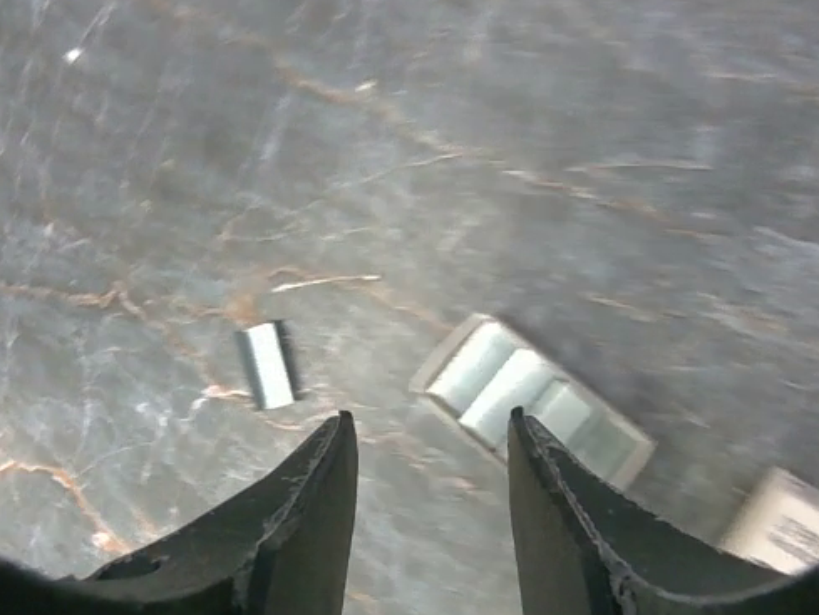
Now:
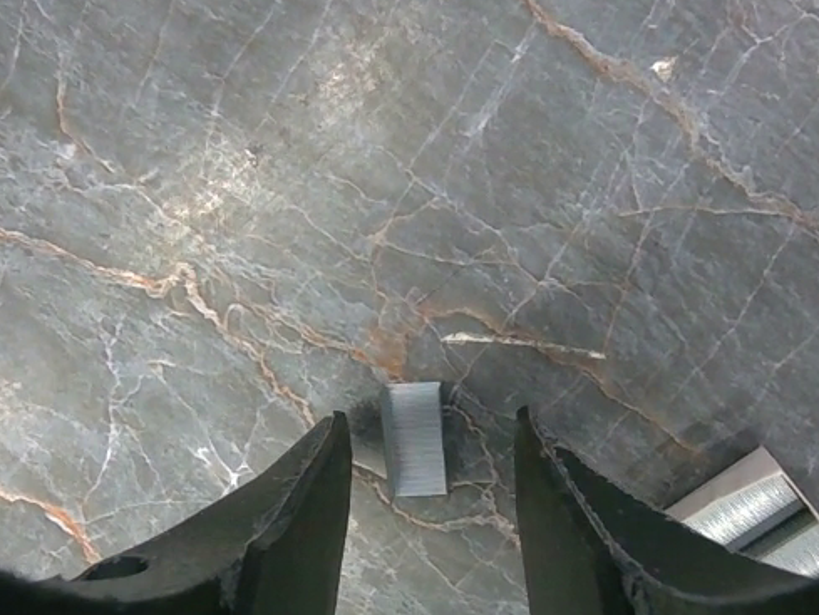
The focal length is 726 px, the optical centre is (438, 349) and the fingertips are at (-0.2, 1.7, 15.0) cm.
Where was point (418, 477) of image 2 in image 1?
[275, 393]
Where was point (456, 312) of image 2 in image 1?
[278, 271]
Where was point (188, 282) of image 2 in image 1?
[121, 292]
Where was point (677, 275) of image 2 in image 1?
[407, 211]
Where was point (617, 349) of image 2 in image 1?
[382, 270]
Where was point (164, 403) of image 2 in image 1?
[116, 377]
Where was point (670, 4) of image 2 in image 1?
[361, 51]
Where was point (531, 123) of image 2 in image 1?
[299, 141]
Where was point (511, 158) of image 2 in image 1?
[292, 165]
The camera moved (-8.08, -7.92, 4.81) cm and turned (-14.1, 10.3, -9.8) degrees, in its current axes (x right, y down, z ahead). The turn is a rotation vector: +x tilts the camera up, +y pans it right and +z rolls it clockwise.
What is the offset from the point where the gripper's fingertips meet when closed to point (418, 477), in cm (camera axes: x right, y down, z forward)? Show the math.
Same point in image 1: (275, 393)
Lens distortion: small
With the camera's turn undone = (275, 393) rotated by (14.1, -10.3, 9.8) degrees = (136, 167)
Shift in y = 167 - 477 = -310 px
Pixels from centre = 167 - 349 = -182 px
Depth = (focal length * move down - pixels from centre * move ahead) / shift = (726 * (-7.92) - (-182) * 4.81) / (-310) = (-5749.92 - (-875.42)) / (-310) = -4874.5 / (-310) = 15.7 cm
Right of the camera = (x - centre x) * depth / focal length = (418 - 438) * 15.7 / 726 = -0.4 cm
Down from the camera = (y - centre y) * depth / focal length = (477 - 349) * 15.7 / 726 = 2.8 cm
From the fingertips = (right, down, depth) - fingertips = (-0.4, 2.8, 15.7) - (-0.2, 1.7, 15.0) = (-0.2, 1.1, 0.7) cm
Between the fingers? maybe
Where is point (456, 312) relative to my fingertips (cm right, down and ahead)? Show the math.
Same point in image 1: (278, 271)
Lens distortion: small
With the camera's turn undone = (278, 271) rotated by (14.1, -10.3, 9.8) degrees = (152, 29)
Shift in x = 152 - 456 = -304 px
Pixels from centre = 152 - 438 = -286 px
Depth = (focal length * move right - pixels from centre * move ahead) / shift = (726 * (-8.08) - (-286) * 4.81) / (-304) = (-5866.08 - (-1375.66)) / (-304) = -4490.42 / (-304) = 14.8 cm
Right of the camera = (x - centre x) * depth / focal length = (456 - 438) * 14.8 / 726 = 0.4 cm
Down from the camera = (y - centre y) * depth / focal length = (312 - 349) * 14.8 / 726 = -0.8 cm
From the fingertips = (right, down, depth) - fingertips = (0.4, -0.8, 14.8) - (-0.2, 1.7, 15.0) = (0.6, -2.5, -0.2) cm
Between the fingers? no
